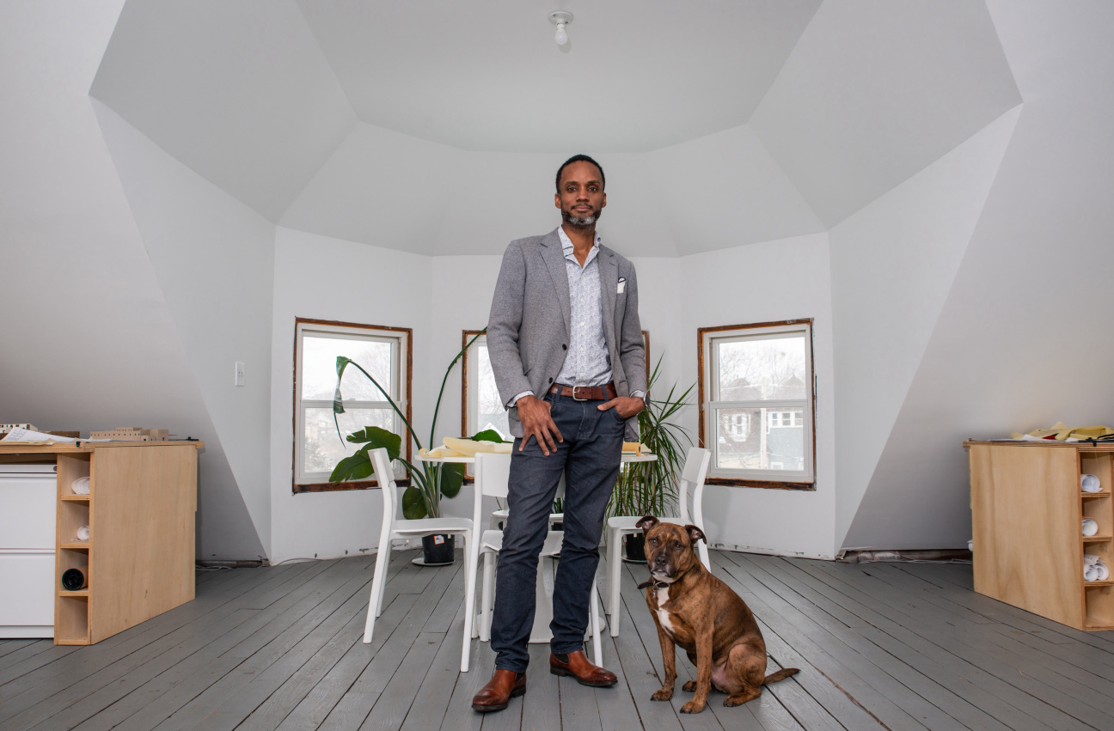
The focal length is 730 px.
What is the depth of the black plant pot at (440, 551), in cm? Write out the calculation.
Edges: (422, 549), (454, 549)
Actual size: about 19.5 cm
Apparent size = 454 - 422 = 32 px
Depth = focal length * actual size / apparent size = 730 * 19.5 / 32 = 444.8 cm
